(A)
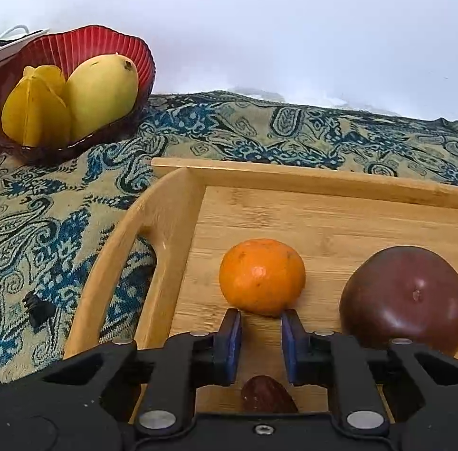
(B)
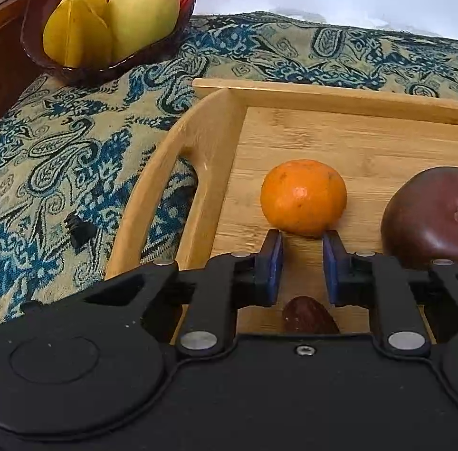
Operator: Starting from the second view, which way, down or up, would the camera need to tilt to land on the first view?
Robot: Up.
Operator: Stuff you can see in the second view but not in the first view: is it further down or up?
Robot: Down.
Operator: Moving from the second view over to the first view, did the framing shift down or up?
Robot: Up.
